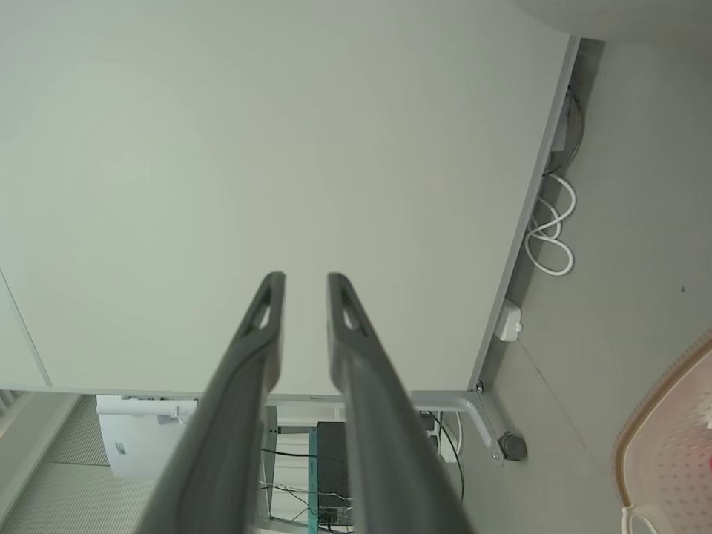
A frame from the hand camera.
i need the depth for point (614, 130)
[cm]
67.1 cm
Distance from camera to the basket: does it exceed 19 cm? True or false? (Use "unknown" if it's out of view.)
True
What's the depth to point (249, 277) in cm?
80.6 cm
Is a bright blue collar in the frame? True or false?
False
